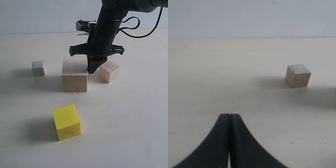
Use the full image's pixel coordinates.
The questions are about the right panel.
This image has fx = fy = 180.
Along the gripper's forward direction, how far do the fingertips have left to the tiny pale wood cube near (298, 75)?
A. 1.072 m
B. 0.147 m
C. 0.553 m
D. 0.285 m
D
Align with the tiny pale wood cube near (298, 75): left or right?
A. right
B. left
A
